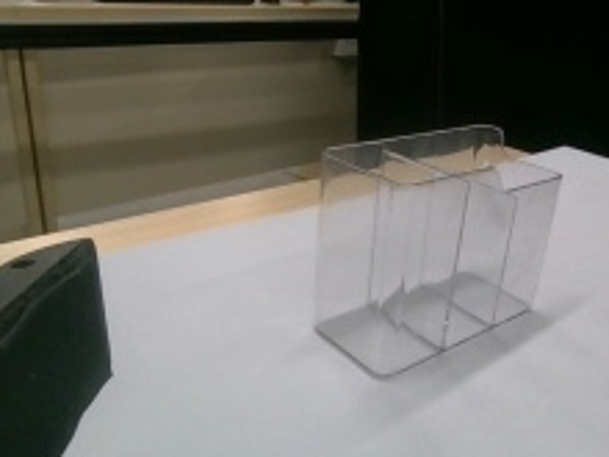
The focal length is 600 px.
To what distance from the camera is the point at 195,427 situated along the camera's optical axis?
0.257 m

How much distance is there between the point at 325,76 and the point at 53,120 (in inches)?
33.12

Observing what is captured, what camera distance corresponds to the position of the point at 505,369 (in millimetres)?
301

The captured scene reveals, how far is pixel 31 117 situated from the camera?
1401 millimetres

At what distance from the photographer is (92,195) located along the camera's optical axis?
1.572 m

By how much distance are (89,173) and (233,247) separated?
1244 millimetres

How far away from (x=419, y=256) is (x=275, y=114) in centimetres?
162.3

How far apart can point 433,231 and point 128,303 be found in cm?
17.9

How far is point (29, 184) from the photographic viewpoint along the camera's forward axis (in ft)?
4.747

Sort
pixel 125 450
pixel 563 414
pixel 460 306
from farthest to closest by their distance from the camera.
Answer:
1. pixel 460 306
2. pixel 563 414
3. pixel 125 450

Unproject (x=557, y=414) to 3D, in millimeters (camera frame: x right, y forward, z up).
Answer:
(117, 270, -85)

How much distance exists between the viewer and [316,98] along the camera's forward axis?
192.5cm

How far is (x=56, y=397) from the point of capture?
0.246 ft

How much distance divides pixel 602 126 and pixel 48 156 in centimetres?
130.0

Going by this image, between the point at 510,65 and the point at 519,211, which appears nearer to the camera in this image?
the point at 519,211

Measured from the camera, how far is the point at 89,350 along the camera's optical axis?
8.2 centimetres

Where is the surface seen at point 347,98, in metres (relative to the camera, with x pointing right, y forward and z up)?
(0.147, 2.005, 0.437)

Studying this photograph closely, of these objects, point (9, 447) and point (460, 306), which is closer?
point (9, 447)

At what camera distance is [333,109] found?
198.9cm

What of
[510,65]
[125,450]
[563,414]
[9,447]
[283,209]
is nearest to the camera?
[9,447]

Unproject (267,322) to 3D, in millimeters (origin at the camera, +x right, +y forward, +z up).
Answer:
(-20, 332, -51)

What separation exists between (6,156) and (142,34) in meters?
0.518
